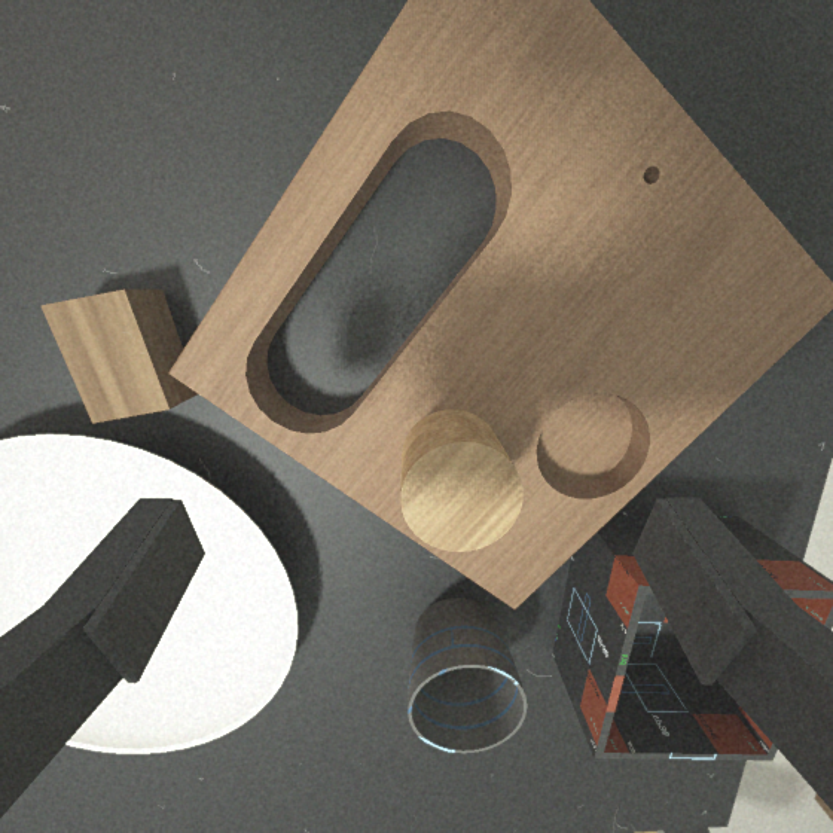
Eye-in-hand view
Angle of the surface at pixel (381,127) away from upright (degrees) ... 90 degrees
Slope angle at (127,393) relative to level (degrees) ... 0 degrees
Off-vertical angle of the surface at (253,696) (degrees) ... 47 degrees
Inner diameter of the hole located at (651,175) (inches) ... 0.2 inches
